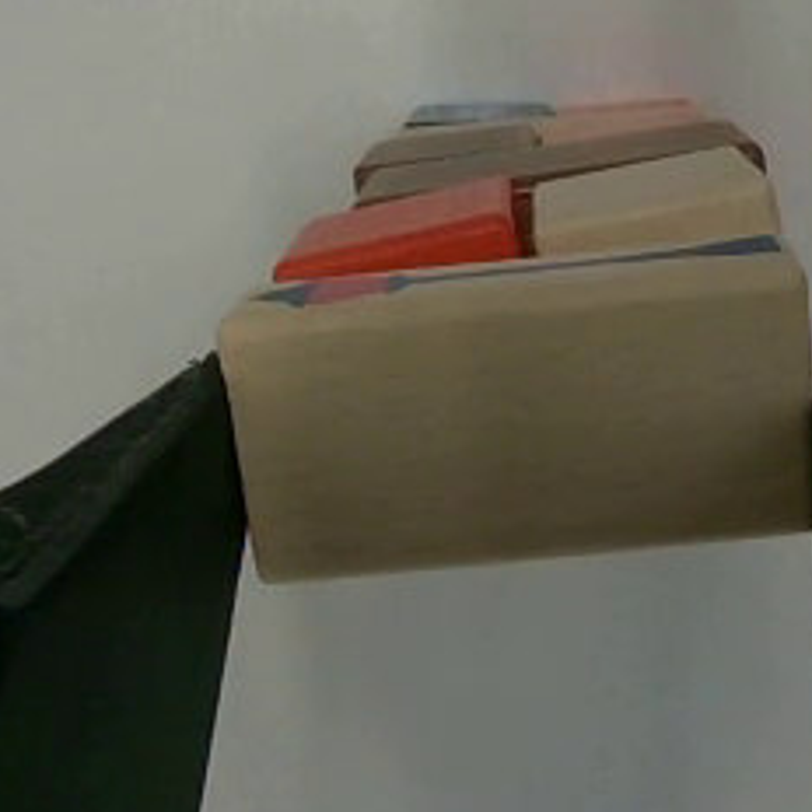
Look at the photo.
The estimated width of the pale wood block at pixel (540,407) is 3 centimetres.
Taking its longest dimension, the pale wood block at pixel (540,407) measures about 6 centimetres.
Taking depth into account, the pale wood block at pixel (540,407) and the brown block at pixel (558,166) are 7 centimetres apart.
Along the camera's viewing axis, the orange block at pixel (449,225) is 17 centimetres out.
